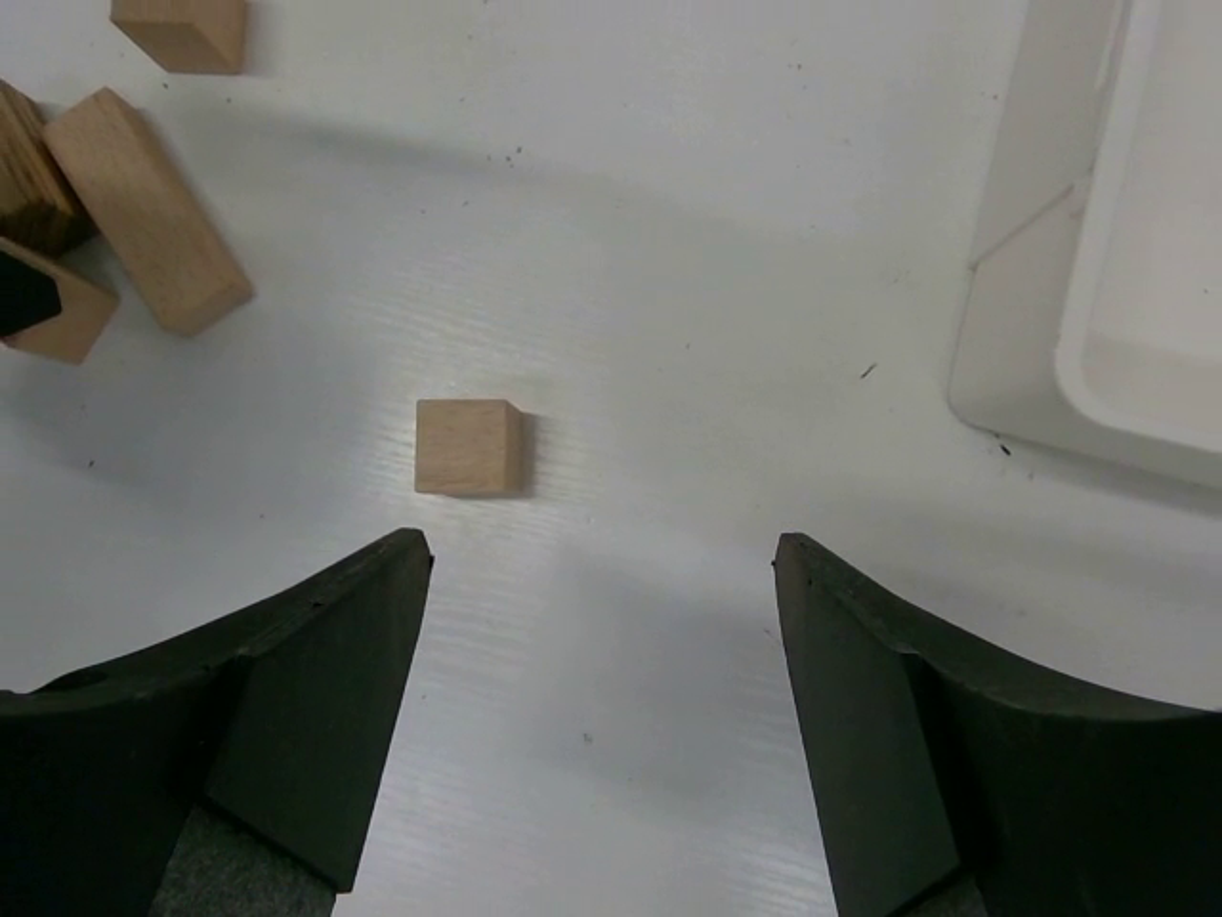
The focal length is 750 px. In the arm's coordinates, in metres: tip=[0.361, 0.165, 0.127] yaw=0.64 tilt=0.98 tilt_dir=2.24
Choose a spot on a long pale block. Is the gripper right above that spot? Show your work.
Long pale block: pixel (107, 151)
Going straight down, the gripper lands at: (629, 544)
Error right in the picture ≈ -0.185 m
Error up in the picture ≈ 0.137 m
Picture right, in the arm's axes = (cos(yaw), sin(yaw)) = (cos(0.64), sin(0.64)) = (0.802, 0.597)
Picture up, in the arm's axes = (-sin(yaw), cos(yaw)) = (-0.597, 0.802)
Move = error right * picture right + error up * picture up = -0.185 * (0.802, 0.597) + 0.137 * (-0.597, 0.802) = (-0.230, -0.001) m
Goal = tip + move = (0.361, 0.165) + (-0.230, -0.001) = (0.131, 0.164) m
Distance to move = sqrt((-0.230)^2 + (-0.001)^2) = 0.230 m
Lined up (within 0.02 m)? 0.230 >= 0.02, so no
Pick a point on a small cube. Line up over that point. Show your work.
Small cube: pixel (468, 440)
Going straight down, the gripper lands at: (629, 544)
Error right in the picture ≈ -0.049 m
Error up in the picture ≈ 0.031 m
Picture right, in the arm's axes = (cos(yaw), sin(yaw)) = (cos(0.64), sin(0.64)) = (0.802, 0.597)
Picture up, in the arm's axes = (-sin(yaw), cos(yaw)) = (-0.597, 0.802)
Move = error right * picture right + error up * picture up = -0.049 * (0.802, 0.597) + 0.031 * (-0.597, 0.802) = (-0.058, -0.004) m
Goal = tip + move = (0.361, 0.165) + (-0.058, -0.004) = (0.303, 0.161) m
Distance to move = sqrt((-0.058)^2 + (-0.004)^2) = 0.058 m
Lined up to begin with (within 0.02 m)? 0.058 >= 0.02, so no
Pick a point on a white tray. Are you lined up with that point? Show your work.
White tray: pixel (1127, 123)
Going straight down, the gripper lands at: (629, 544)
Error right in the picture ≈ 0.121 m
Error up in the picture ≈ 0.099 m
Picture right, in the arm's axes = (cos(yaw), sin(yaw)) = (cos(0.64), sin(0.64)) = (0.802, 0.597)
Picture up, in the arm's axes = (-sin(yaw), cos(yaw)) = (-0.597, 0.802)
Move = error right * picture right + error up * picture up = 0.121 * (0.802, 0.597) + 0.099 * (-0.597, 0.802) = (0.038, 0.152) m
Goal = tip + move = (0.361, 0.165) + (0.038, 0.152) = (0.399, 0.317) m
Distance to move = sqrt(0.038^2 + 0.152^2) = 0.157 m
Lined up (within 0.02 m)? 0.157 >= 0.02, so no
